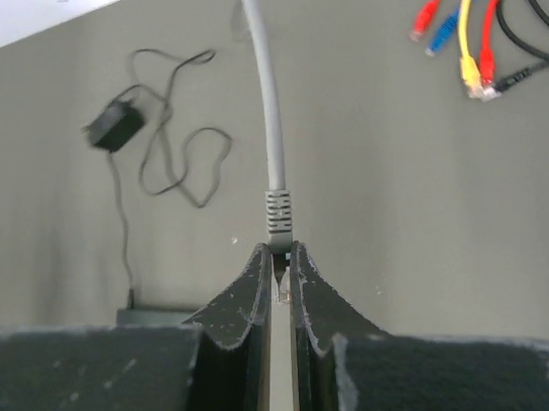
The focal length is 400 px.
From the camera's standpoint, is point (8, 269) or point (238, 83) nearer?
point (238, 83)

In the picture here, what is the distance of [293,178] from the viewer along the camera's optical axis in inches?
18.24

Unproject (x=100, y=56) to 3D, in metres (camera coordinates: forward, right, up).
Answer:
(0.644, -0.281, 0.241)

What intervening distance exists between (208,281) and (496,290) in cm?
32.1

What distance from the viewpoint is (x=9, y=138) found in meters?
0.72

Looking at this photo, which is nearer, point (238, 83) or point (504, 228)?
point (504, 228)

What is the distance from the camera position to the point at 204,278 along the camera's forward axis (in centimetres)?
50.2

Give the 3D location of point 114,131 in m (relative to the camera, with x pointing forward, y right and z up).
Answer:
(0.565, -0.226, 0.105)

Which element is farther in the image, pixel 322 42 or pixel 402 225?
pixel 322 42

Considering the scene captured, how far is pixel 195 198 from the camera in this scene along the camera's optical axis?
52.3cm

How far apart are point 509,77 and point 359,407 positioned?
16.46 inches

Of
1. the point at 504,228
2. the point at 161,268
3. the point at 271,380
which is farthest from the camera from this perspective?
the point at 161,268

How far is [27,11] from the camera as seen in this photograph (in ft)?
2.27

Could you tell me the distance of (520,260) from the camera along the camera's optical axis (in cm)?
35.2

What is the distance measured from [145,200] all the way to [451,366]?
562 mm

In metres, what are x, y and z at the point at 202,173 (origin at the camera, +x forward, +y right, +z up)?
(0.522, -0.094, 0.042)

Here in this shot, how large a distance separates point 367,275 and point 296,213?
0.351 ft

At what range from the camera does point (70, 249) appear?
0.62m

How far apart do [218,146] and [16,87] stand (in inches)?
18.79

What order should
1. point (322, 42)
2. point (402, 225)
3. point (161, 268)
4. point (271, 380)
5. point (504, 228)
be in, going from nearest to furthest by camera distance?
point (271, 380)
point (504, 228)
point (402, 225)
point (322, 42)
point (161, 268)

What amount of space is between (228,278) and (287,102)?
226mm

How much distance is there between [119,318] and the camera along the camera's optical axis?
0.53 m

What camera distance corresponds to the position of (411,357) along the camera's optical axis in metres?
0.03
